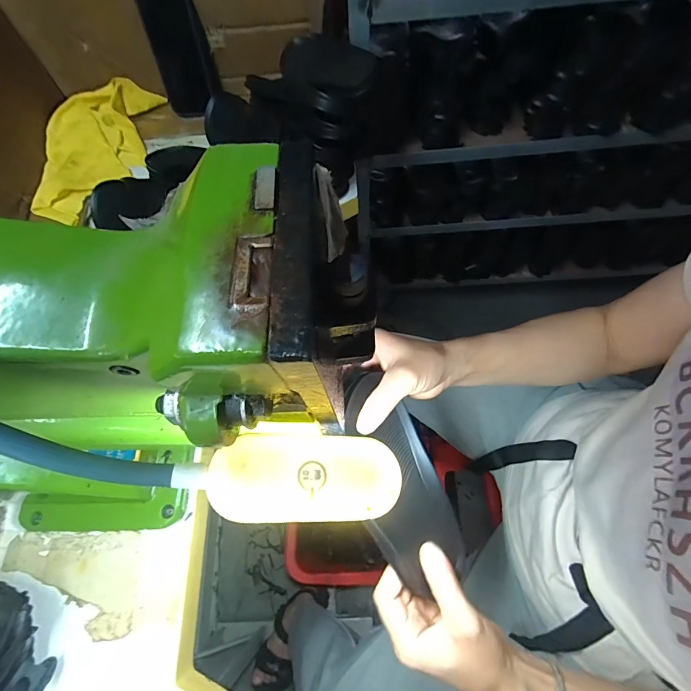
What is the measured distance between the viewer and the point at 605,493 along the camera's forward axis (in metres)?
0.30

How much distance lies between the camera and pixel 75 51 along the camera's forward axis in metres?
0.65

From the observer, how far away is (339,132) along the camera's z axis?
467mm

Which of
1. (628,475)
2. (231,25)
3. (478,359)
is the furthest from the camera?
(231,25)

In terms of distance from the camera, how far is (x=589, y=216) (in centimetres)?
89.7

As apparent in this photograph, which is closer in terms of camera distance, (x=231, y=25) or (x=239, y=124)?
(x=239, y=124)

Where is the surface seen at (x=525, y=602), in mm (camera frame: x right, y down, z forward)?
(216, 309, 430)

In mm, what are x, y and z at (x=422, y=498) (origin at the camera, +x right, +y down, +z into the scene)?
(64, 127, 298)

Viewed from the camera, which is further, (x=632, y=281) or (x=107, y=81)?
(x=632, y=281)

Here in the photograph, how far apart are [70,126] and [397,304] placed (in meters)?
0.95

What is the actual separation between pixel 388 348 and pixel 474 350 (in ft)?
0.29

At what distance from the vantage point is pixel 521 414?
1.664ft

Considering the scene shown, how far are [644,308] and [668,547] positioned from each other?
220 mm

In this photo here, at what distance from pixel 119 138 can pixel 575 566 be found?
92.3 cm

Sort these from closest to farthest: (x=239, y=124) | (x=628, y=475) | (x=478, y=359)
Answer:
(x=628, y=475), (x=478, y=359), (x=239, y=124)

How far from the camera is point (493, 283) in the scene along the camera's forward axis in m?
1.20

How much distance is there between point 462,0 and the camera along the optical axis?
506 mm

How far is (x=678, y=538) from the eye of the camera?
0.696ft

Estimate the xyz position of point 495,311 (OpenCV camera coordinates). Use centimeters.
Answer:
(53.9, -12.0, 128.4)

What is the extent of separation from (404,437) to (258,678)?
1.716 ft

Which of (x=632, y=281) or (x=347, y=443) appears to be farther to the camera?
(x=632, y=281)

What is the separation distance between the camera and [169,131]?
68.1 cm

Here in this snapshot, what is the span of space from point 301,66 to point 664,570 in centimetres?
75.8
